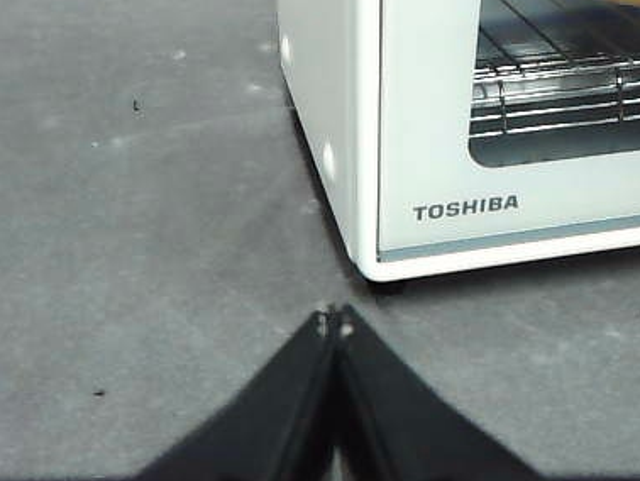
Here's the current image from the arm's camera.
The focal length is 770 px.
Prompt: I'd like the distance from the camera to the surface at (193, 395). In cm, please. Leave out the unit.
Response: 28.9

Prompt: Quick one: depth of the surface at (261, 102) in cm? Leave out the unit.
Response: 48.3

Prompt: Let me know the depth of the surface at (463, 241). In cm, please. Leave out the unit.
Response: 29.6

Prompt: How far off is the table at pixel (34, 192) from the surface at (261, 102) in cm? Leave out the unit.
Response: 15.0

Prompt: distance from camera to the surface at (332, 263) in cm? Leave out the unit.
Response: 34.9

